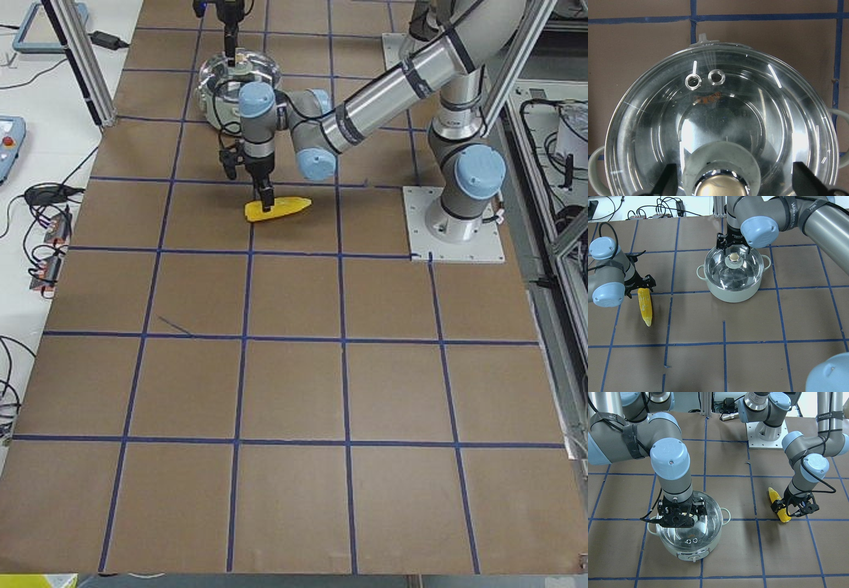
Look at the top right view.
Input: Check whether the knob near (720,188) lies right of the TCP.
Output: no
